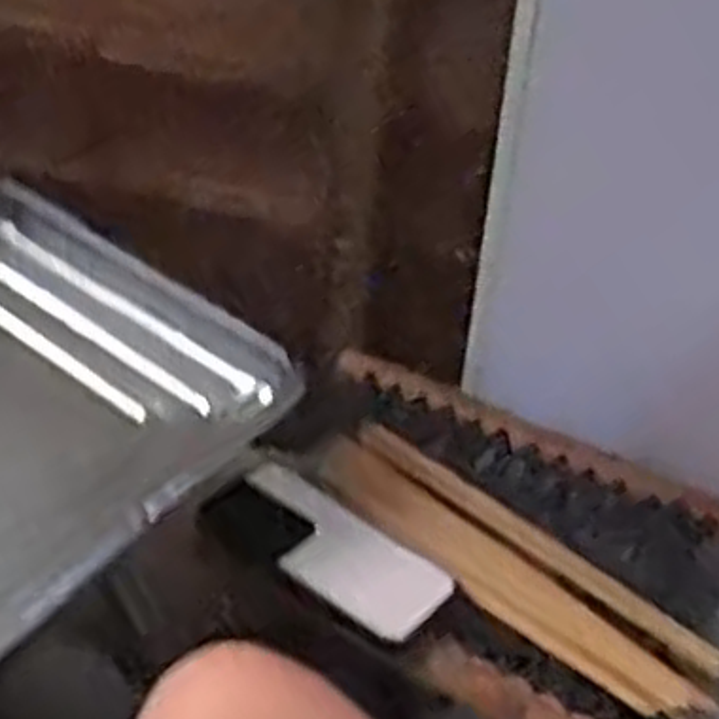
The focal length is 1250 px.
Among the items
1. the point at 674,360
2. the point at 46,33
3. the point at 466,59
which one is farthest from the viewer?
the point at 674,360

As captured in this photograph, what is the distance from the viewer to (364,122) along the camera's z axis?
38.47 inches

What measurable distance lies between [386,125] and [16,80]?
324 millimetres

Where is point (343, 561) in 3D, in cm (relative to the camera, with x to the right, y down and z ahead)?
(-1.0, 12.8, 80.4)

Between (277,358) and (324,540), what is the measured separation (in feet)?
0.405

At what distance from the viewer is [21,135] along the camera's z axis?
106.0cm

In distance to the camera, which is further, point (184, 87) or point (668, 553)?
point (184, 87)

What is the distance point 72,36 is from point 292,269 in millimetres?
268

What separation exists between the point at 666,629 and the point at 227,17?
0.559 metres

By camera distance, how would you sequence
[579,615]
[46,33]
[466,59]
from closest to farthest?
[579,615] → [466,59] → [46,33]

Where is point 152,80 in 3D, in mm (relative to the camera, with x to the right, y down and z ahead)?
(-173, -232, 1023)

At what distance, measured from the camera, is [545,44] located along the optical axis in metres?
1.089

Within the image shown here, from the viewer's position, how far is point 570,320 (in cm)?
123.3

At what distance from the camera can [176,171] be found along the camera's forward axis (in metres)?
1.060

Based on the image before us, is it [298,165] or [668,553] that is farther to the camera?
[298,165]

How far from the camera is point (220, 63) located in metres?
1.000

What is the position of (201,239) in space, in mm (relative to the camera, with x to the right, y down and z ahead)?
(-138, -105, 1081)

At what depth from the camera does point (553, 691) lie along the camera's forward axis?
78.5 centimetres

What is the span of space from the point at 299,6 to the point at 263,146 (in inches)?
5.01

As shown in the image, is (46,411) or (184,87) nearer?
(46,411)

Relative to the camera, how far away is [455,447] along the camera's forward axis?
909mm

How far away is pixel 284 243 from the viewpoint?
41.93 inches

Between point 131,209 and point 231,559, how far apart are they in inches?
14.53
